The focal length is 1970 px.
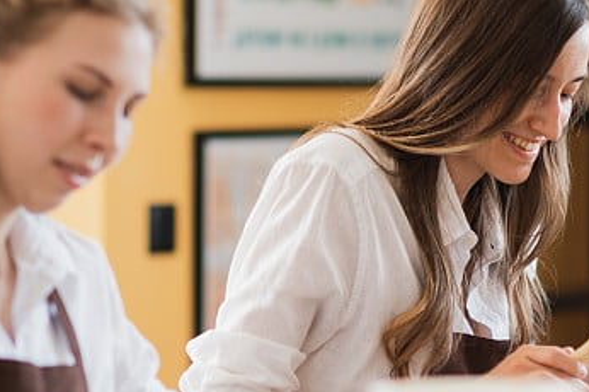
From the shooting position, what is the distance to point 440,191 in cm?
260

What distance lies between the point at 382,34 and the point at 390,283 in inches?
87.1

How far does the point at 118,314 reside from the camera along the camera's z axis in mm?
2016

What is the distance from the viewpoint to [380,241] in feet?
8.26

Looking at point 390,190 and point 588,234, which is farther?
point 588,234

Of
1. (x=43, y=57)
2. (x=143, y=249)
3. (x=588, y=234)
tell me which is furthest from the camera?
(x=588, y=234)

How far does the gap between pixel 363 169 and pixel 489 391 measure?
1.26 m

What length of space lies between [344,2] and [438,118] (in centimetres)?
204

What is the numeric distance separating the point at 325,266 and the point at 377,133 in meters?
0.24

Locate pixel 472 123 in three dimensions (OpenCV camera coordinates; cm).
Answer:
(23, -9, 254)

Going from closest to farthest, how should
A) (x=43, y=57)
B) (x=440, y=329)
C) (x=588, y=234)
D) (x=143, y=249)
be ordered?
(x=43, y=57)
(x=440, y=329)
(x=143, y=249)
(x=588, y=234)

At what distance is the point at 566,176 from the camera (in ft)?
9.10

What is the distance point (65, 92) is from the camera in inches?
67.4

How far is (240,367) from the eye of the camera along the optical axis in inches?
93.3

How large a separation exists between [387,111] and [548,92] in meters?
0.22

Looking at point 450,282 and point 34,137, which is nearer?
point 34,137

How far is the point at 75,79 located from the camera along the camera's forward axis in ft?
5.62

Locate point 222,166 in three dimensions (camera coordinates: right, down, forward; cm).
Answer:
(-16, -6, 427)

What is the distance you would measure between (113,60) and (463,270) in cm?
102

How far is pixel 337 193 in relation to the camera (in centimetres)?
251

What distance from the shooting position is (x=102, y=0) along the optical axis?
1725mm

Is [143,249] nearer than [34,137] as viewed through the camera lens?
No

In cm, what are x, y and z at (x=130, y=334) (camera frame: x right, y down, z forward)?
(-17, 14, 204)
